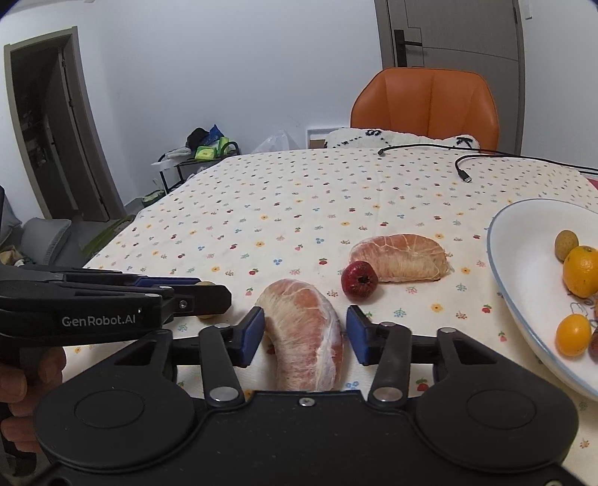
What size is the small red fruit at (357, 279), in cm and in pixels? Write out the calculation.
True span ≈ 2.4 cm
Opposite edges: (348, 265), (369, 296)
Span in the image = √((369 − 348)² + (296 − 265)²) = 37 px
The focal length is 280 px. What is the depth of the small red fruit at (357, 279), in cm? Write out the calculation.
Depth = focal length × true span / span in the image = 280 × 2.4 / 37 = 18.2 cm
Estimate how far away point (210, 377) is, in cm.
6.3
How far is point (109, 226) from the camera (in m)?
2.228
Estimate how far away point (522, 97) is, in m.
1.103
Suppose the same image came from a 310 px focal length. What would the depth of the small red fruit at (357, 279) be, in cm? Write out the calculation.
Depth = focal length × true span / span in the image = 310 × 2.4 / 37 = 20.1 cm
